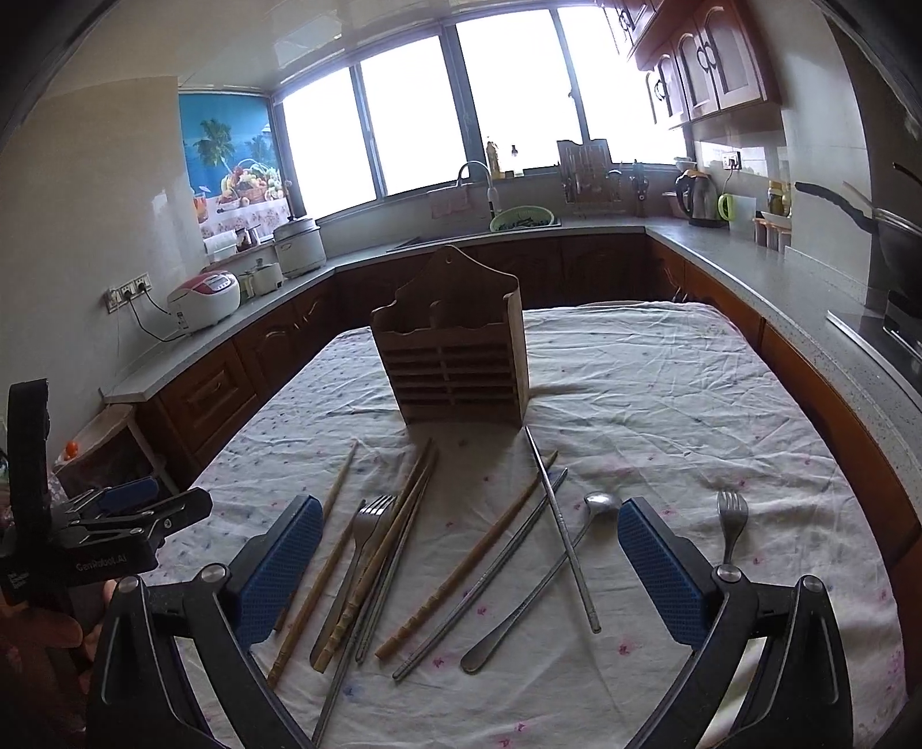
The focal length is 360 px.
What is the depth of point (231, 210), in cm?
156.5
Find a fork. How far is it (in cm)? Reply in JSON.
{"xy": [731, 505], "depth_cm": 21.6}
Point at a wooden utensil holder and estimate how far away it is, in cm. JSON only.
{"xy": [449, 339], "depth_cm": 34.0}
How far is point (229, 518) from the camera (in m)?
0.31
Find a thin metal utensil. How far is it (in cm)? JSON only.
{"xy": [558, 516], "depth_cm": 26.1}
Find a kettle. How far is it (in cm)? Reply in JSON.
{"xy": [696, 193], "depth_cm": 106.4}
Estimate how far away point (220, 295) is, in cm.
109.1
